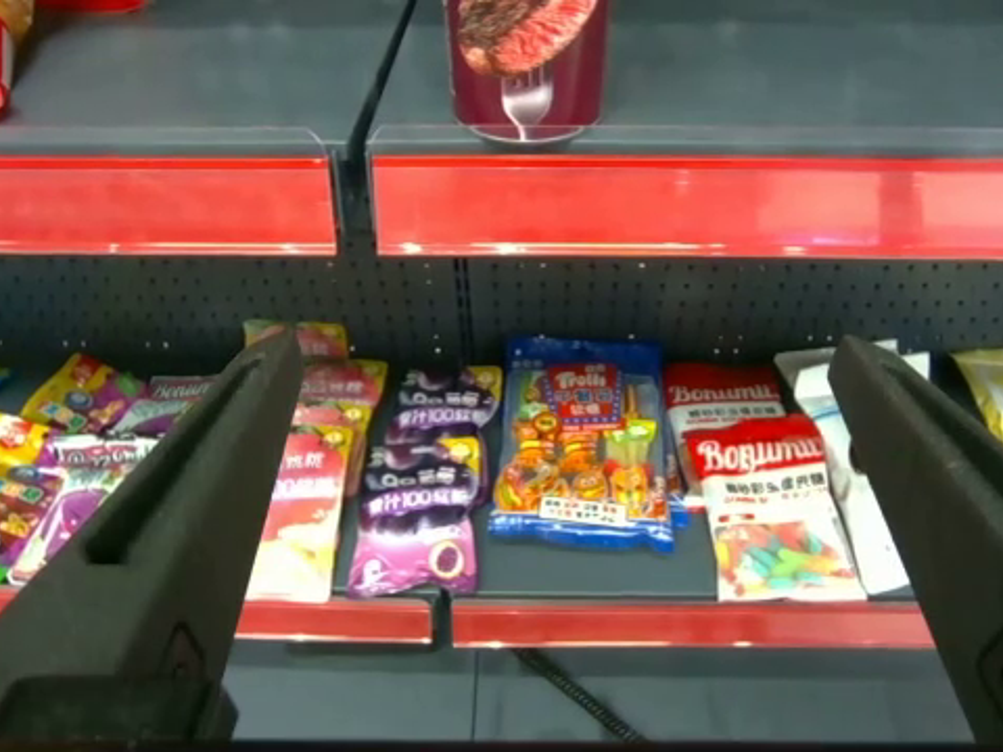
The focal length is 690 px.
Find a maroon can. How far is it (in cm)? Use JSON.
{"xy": [527, 42], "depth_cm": 25.5}
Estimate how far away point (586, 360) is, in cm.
73.7
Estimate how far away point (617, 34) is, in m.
0.37
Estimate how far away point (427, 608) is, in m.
0.59
